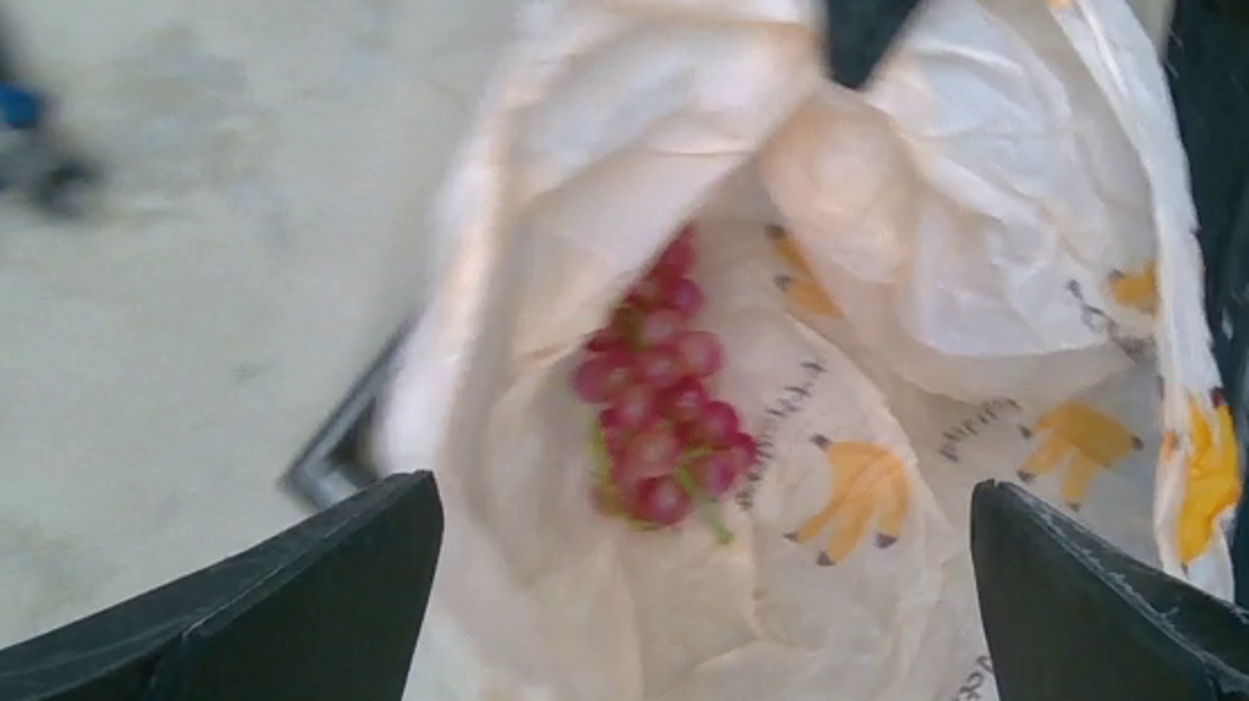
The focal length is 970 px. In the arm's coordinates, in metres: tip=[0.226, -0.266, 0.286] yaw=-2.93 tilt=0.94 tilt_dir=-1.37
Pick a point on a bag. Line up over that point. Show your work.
Bag: at (945, 219)
Going straight down, the gripper lands at: (708, 460)
Offset right in the image ~ 0.074 m
Offset up in the image ~ 0.078 m
Image right, in the arm's axes = (cos(yaw), sin(yaw)) = (cos(-2.93), sin(-2.93)) = (-0.978, -0.210)
Image up, in the arm's axes = (-sin(yaw), cos(yaw)) = (0.210, -0.978)
Move = offset right * image right + offset up * image up = 0.074 * (-0.978, -0.210) + 0.078 * (0.210, -0.978) = (-0.056, -0.092) m
New position = tip + move = (0.226, -0.266) + (-0.056, -0.092) = (0.170, -0.358) m
Length of the move = sqrt((-0.056)**2 + (-0.092)**2) = 0.108 m
Lined up before the move (within 0.02 m)? 0.108 >= 0.02, so no
